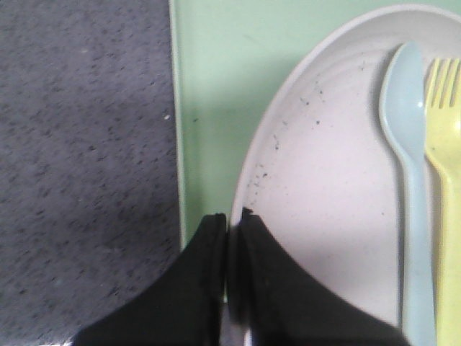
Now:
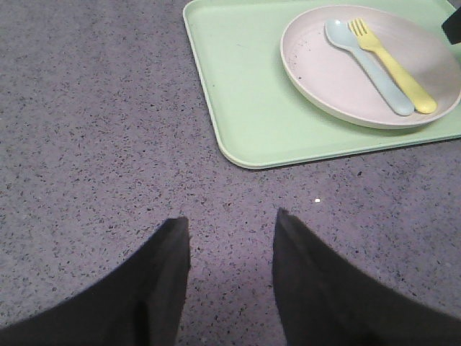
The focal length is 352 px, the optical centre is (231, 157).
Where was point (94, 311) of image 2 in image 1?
on the gripper
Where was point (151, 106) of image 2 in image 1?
[92, 147]
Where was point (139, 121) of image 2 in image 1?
[67, 177]
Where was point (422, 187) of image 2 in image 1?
hidden
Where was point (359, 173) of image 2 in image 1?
hidden
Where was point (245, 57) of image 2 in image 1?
[253, 66]
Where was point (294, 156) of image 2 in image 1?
hidden
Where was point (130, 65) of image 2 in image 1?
[64, 53]
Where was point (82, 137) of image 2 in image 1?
out of view
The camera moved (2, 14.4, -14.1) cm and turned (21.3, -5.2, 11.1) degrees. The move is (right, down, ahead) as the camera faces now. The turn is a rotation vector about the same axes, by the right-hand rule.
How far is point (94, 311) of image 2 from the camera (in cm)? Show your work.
Same point in image 1: it moves with the camera, so can't triangulate
Estimated depth ≈ 6.5 cm
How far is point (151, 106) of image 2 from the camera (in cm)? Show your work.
Same point in image 1: (92, 147)
Lens distortion: small
With the camera's turn undone = (92, 147) rotated by (-21.3, 5.2, -11.1) degrees = (133, 306)
Parallax in y = 306 − 106 = 200 px
Pixels from centre = 306 − 157 = 149 px
Depth = (focal length × move down − pixels from centre × move ahead) / parallax = (352 × 14.4 − 149 × (-14.1)) / 200 = (5068.8 − (-2100.9)) / 200 = 7169.7 / 200 = 35.8 cm
